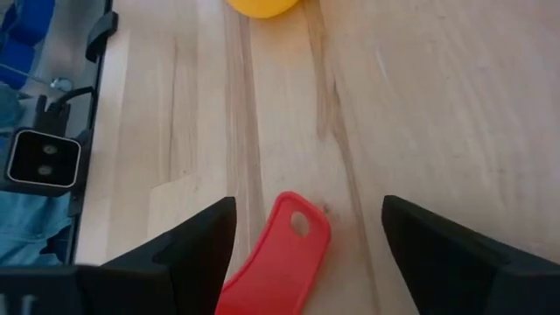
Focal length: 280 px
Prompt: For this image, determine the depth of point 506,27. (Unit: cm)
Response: Its depth is about 10.0 cm.

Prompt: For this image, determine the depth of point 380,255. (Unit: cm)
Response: Its depth is about 10.3 cm.

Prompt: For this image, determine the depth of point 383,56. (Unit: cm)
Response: Its depth is about 12.2 cm.

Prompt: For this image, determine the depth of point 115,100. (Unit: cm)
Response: Its depth is about 24.9 cm.

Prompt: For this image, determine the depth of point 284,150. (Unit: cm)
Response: Its depth is about 13.8 cm.

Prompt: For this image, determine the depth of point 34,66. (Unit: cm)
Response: Its depth is about 246.4 cm.

